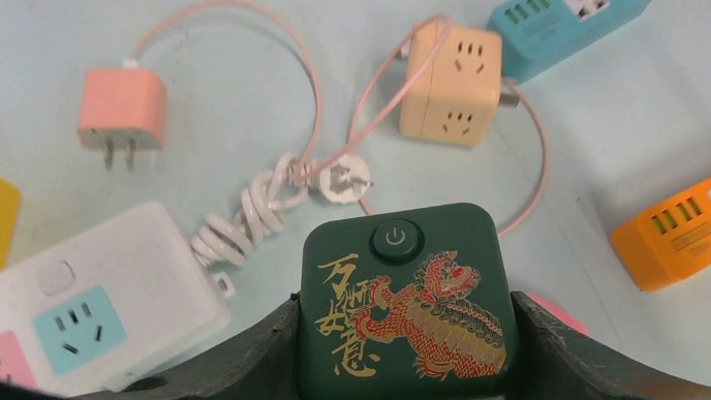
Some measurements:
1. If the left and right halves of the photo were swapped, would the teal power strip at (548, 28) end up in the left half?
Yes
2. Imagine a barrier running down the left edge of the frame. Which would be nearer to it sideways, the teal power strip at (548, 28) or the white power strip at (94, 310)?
The white power strip
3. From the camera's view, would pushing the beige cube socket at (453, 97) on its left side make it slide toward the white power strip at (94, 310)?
No
